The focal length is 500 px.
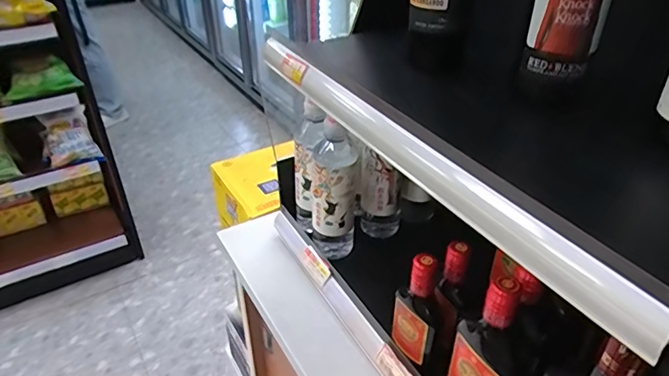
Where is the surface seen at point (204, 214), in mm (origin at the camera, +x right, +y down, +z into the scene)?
(-588, 120, 2266)

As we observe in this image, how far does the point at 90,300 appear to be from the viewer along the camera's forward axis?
1.818 metres

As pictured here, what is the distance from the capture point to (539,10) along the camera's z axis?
0.485 m

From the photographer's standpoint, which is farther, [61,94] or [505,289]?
[61,94]

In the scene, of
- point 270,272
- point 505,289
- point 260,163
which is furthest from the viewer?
point 260,163

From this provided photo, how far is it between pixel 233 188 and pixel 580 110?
66.5cm

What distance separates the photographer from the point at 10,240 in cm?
197.9

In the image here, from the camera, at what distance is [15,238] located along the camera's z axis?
6.407 ft

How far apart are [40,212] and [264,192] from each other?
1.382 metres

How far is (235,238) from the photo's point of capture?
2.777ft

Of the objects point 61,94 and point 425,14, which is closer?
point 425,14

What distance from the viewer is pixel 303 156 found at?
2.454ft

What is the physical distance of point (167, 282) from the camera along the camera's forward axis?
1.918m

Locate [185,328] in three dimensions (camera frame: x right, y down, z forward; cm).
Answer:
(-50.7, 47.9, 171.5)

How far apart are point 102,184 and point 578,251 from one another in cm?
193.5

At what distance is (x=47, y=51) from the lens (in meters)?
1.735

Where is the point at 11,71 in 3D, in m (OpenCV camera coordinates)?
(-1.174, -0.425, 1.828)

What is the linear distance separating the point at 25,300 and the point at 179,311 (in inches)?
23.62

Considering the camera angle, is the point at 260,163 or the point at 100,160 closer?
the point at 260,163

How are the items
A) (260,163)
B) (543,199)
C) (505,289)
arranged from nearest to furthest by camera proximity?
(505,289)
(543,199)
(260,163)

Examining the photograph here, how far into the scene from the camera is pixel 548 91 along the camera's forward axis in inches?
19.78

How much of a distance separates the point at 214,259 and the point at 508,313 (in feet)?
5.543

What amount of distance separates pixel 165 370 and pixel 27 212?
861mm
